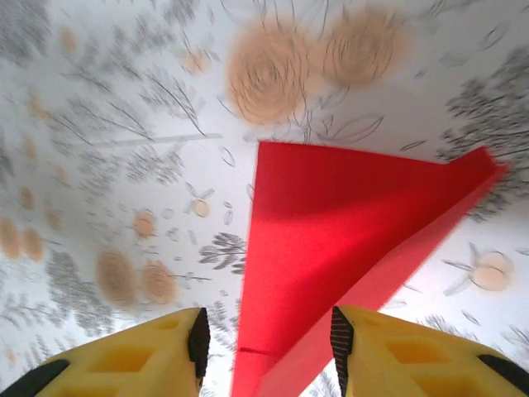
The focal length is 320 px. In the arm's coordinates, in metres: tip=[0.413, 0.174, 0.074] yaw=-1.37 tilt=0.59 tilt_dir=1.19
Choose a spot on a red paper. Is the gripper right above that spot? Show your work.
Red paper: pixel (348, 221)
Going straight down, the gripper lands at: (332, 263)
Gap right in the image ≈ 0.006 m
Gap up in the image ≈ 0.020 m
Image right, in the arm's axes = (cos(yaw), sin(yaw)) = (cos(-1.37), sin(-1.37)) = (0.199, -0.980)
Image up, in the arm's axes = (-sin(yaw), cos(yaw)) = (0.980, 0.199)
Move = gap right * image right + gap up * image up = 0.006 * (0.199, -0.980) + 0.020 * (0.980, 0.199) = (0.021, -0.002) m
New position = tip + move = (0.413, 0.174) + (0.021, -0.002) = (0.434, 0.172) m
Distance to move = sqrt(0.021^2 + (-0.002)^2) = 0.021 m
Lined up (within 0.02 m)? 0.021 >= 0.02, so no
